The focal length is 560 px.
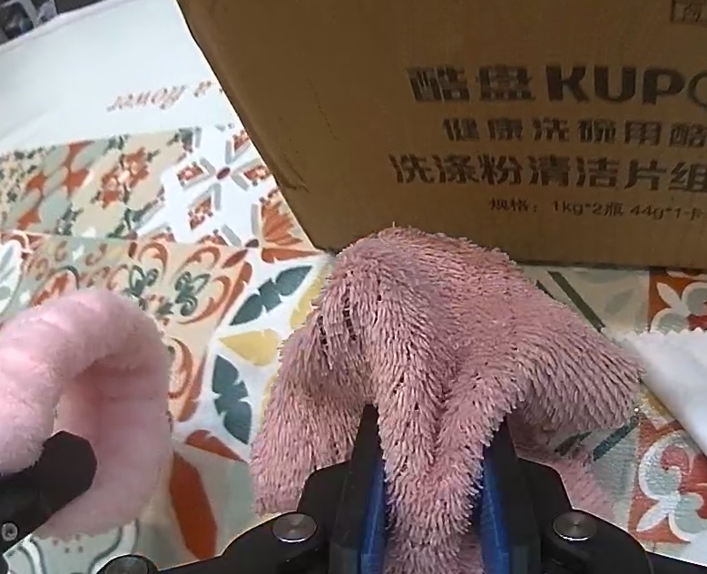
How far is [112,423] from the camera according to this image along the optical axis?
173 millimetres

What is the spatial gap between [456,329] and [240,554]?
2.36 inches

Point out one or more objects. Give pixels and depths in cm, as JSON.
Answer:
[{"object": "shaggy dusty-pink towel", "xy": [423, 375], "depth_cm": 10.1}]

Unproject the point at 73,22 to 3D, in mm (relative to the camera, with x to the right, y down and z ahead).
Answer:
(-405, -361, 652)

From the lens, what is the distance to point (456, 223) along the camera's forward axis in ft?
0.650

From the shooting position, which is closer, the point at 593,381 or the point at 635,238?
the point at 593,381

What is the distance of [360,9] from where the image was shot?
5.17 inches

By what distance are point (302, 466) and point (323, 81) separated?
10.7 centimetres

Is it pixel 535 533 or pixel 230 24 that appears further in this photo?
pixel 230 24

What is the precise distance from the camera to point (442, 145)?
16.6cm

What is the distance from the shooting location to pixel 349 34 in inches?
5.51

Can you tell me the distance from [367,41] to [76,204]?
0.297m

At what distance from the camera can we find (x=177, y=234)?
11.70 inches

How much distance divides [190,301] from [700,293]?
8.87 inches

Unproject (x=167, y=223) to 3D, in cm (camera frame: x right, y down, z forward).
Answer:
(-10.7, -3.5, 30.5)

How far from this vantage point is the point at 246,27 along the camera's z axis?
14.7cm

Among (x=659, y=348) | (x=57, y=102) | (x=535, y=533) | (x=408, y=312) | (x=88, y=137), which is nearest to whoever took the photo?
(x=535, y=533)

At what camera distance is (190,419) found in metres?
0.230
